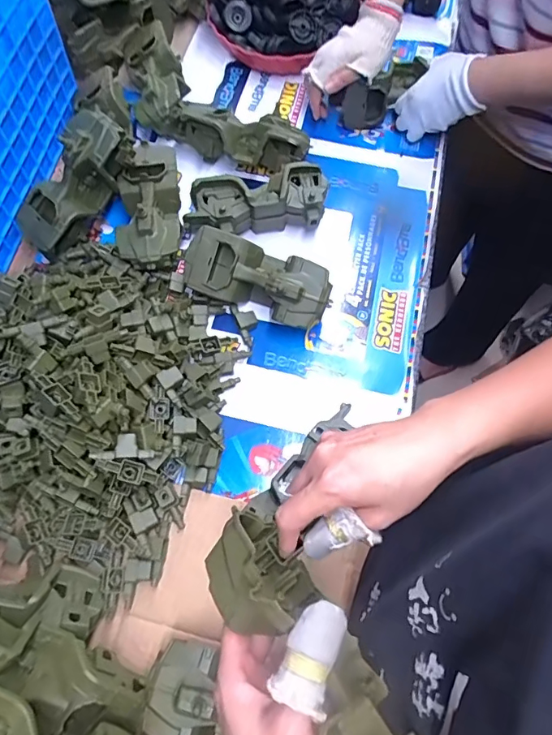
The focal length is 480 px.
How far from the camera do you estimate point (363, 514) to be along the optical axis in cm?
29.1

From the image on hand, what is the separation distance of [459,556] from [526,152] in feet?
2.082

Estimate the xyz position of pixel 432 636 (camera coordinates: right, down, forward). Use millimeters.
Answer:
(89, 154, 272)

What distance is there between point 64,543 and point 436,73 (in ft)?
2.373

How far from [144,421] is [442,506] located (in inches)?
12.40

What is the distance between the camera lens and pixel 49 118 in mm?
639

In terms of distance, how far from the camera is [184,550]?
1.616 ft

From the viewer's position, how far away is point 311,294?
547 mm

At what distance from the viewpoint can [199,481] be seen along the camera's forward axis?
50.7cm

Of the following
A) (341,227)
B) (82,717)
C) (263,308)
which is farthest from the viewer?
(341,227)

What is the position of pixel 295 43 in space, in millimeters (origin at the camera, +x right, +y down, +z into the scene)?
(30, -495, 726)

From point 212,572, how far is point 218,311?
36.6 centimetres

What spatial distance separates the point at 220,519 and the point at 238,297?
0.261 metres

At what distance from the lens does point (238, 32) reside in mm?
740

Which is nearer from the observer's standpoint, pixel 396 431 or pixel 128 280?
pixel 396 431

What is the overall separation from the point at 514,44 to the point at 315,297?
40.6cm

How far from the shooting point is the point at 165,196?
2.022 ft

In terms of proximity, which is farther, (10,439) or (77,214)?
(77,214)

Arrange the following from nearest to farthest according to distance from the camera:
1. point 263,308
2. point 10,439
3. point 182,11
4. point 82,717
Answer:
point 82,717 < point 10,439 < point 263,308 < point 182,11

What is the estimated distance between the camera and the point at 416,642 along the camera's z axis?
0.941ft

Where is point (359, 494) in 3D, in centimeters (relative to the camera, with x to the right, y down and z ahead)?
(4.9, 7.5, 28.0)

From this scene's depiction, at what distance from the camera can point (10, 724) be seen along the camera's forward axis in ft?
1.076
